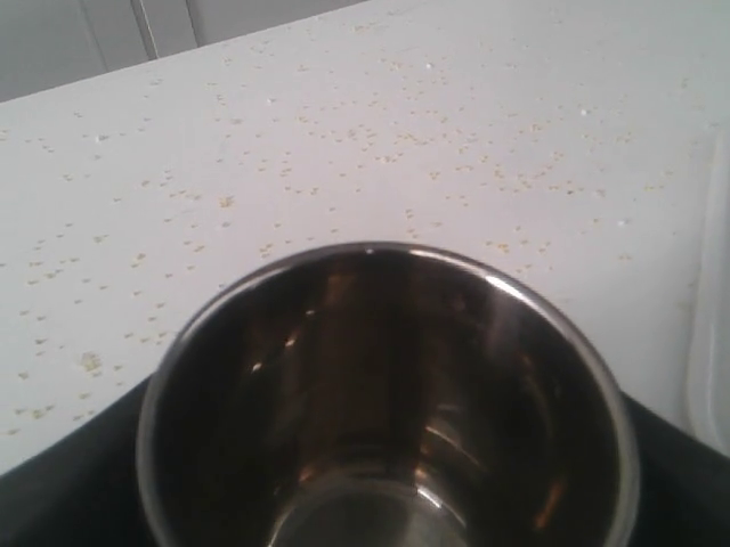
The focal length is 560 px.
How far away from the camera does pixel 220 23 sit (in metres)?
0.775

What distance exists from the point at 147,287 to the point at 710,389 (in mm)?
179

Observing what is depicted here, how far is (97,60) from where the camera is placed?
2.347 feet

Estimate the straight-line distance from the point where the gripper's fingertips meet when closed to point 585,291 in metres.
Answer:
0.106

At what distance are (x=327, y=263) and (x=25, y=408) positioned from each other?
0.127m

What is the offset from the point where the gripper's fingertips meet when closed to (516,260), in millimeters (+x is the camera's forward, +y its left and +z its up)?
(84, -54, 27)

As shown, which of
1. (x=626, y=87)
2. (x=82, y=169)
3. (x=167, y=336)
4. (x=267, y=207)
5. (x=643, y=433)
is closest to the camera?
(x=643, y=433)

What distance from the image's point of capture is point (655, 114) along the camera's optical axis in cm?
26.8

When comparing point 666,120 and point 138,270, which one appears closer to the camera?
point 138,270

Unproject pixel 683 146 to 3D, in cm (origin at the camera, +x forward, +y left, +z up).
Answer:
(24.9, -14.0, 4.5)

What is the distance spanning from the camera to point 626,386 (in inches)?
6.57

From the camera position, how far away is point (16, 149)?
26.5 cm

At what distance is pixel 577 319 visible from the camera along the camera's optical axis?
0.185m

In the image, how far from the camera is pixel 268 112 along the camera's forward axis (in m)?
0.281

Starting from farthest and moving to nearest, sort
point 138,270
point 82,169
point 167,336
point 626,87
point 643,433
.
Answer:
point 626,87 > point 82,169 > point 138,270 > point 167,336 > point 643,433

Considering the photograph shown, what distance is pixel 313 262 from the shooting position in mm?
96

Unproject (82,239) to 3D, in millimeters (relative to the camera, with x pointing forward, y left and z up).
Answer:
(220, 109, 3)

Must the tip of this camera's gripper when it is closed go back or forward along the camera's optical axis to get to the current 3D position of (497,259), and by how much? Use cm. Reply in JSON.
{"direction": "forward", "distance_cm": 8.5}

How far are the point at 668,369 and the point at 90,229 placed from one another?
21.1cm

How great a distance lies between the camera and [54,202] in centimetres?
23.7

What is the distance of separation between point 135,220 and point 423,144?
0.422 feet

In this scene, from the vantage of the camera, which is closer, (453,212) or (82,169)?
(453,212)

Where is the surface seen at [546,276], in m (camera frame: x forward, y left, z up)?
(0.198, -0.065, -0.010)

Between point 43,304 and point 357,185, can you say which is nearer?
point 43,304

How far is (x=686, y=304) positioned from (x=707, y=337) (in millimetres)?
22

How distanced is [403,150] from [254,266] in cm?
9.1

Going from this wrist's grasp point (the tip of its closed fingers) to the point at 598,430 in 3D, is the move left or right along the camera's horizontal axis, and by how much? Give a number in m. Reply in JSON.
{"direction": "right", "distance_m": 0.034}
